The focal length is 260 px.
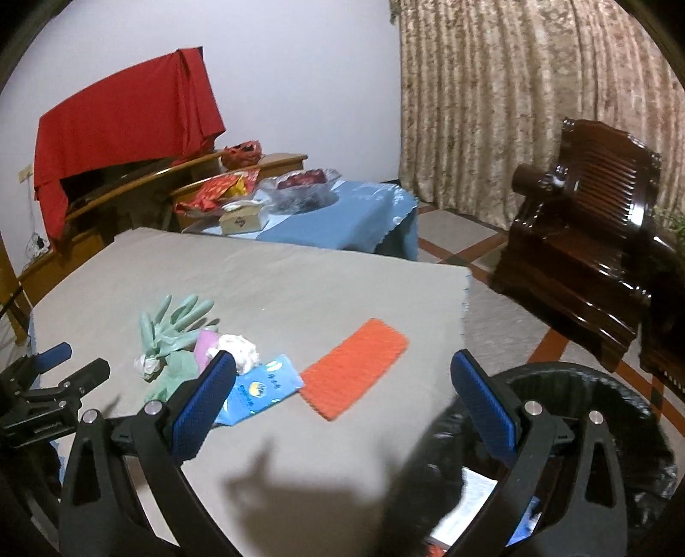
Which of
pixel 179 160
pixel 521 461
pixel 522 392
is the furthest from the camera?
pixel 179 160

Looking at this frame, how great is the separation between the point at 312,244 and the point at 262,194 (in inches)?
12.61

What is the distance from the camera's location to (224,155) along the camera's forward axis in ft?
4.13

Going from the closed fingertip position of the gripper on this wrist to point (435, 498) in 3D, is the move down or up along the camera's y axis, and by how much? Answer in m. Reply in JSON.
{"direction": "down", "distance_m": 0.124}

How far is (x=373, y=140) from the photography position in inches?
82.94

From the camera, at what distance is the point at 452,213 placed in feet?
6.72

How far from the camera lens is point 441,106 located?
1.72 metres

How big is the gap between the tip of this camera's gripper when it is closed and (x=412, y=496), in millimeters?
132

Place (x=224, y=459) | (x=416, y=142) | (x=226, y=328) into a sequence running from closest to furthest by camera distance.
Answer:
(x=224, y=459) < (x=226, y=328) < (x=416, y=142)

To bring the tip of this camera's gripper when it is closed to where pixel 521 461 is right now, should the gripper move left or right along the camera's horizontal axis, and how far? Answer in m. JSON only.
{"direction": "right", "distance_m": 0.044}

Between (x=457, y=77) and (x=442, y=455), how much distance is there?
2.32 m

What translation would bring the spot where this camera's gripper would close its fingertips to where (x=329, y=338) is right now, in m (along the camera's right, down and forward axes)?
(-0.019, 0.038, 0.207)

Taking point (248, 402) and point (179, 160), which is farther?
point (179, 160)

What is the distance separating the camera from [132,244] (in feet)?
2.37

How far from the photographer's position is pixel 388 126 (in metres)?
2.11

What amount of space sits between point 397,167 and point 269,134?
4.355 ft

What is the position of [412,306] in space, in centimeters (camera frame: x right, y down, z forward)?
(10.1, 3.7, 38.0)

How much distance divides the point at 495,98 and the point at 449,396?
206.8cm

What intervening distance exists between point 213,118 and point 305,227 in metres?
1.05

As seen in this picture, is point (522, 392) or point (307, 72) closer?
point (522, 392)

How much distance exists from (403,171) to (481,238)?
1.14m

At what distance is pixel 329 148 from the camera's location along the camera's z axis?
6.312 ft

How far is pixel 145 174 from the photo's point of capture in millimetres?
1062

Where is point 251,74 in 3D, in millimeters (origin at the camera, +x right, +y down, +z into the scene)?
(-627, -1411, 1295)

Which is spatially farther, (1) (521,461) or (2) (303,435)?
(2) (303,435)

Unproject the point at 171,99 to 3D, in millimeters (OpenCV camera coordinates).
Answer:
(-916, -967, 915)

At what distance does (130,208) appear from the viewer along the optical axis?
1.15 meters
